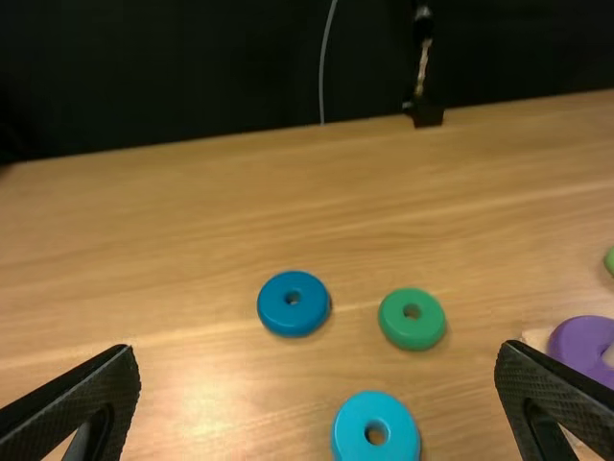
Q1. If you measured from the camera, would pixel (134, 256) or pixel (298, 316) be closer?
A1. Pixel (298, 316)

Q2. Which object has the greater depth, pixel (558, 343) or pixel (39, 61)?
A2. Pixel (39, 61)

Q3. Which one's nearer, pixel (376, 256) or pixel (309, 382)?
A3. Pixel (309, 382)

Q4. how far is pixel (134, 256) from pixel (39, 61) in real life
A4. 37.4 centimeters

Q5. depth of pixel (82, 69)
A5. 57.0 centimeters

Q6. Tell me how far it is between pixel (82, 69) and pixel (309, 382).
A6. 57.2 centimeters

